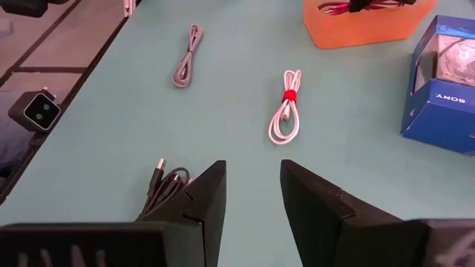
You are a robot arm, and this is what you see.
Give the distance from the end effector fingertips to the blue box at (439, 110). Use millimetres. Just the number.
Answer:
257
